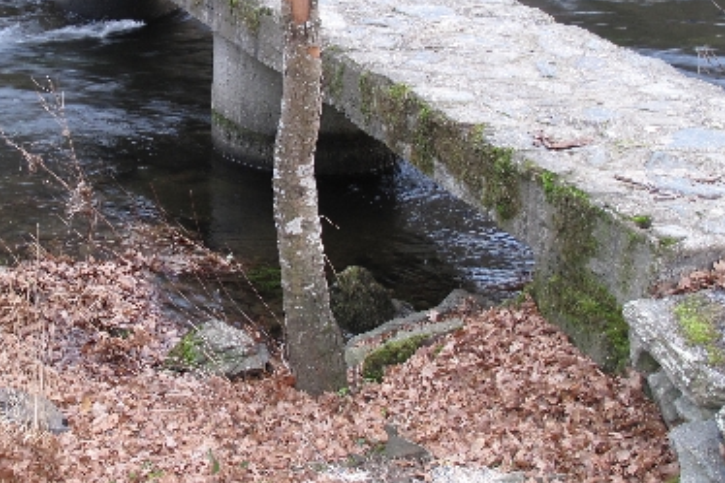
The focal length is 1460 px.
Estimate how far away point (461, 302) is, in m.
6.66
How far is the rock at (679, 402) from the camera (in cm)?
487.5
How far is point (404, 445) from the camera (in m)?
5.32
